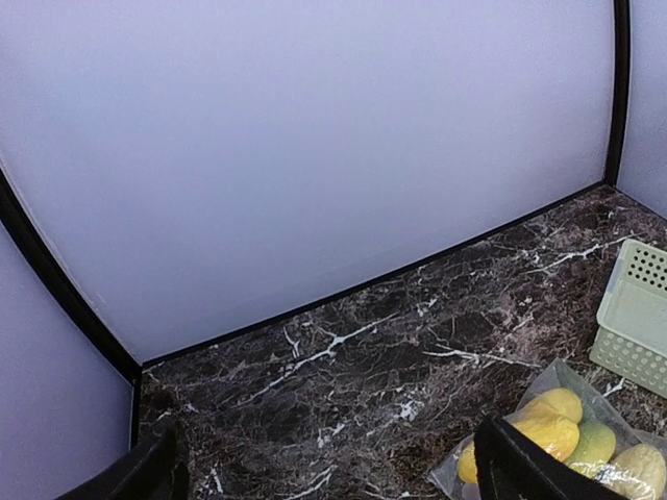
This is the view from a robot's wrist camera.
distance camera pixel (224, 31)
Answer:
approx. 0.383 meters
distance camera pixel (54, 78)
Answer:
approx. 0.337 meters
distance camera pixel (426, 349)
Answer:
approx. 0.485 meters
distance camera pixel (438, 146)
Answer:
approx. 0.553 meters
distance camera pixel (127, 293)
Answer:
approx. 0.529 meters
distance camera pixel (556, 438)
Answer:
approx. 0.236 meters
